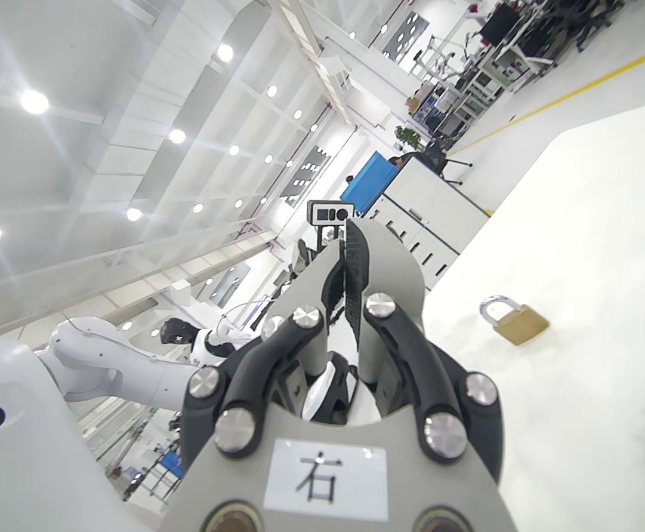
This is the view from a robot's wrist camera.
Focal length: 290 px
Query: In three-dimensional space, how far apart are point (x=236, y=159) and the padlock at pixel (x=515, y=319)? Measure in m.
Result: 5.39
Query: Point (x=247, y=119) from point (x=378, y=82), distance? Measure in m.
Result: 2.48
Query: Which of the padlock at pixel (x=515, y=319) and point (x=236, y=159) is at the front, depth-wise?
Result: padlock at pixel (x=515, y=319)
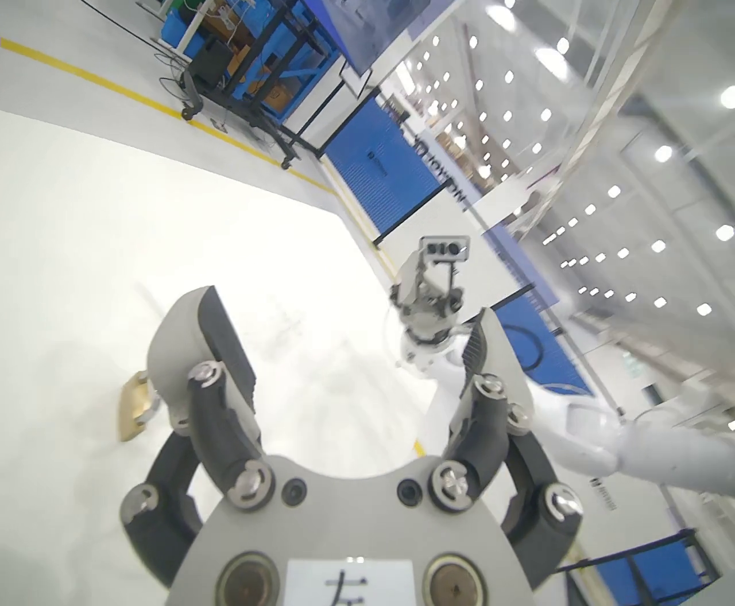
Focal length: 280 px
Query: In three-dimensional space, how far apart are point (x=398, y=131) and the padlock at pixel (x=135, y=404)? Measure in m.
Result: 3.85
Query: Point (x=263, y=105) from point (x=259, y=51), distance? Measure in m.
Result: 0.90
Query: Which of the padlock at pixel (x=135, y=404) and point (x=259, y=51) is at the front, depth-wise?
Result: padlock at pixel (x=135, y=404)
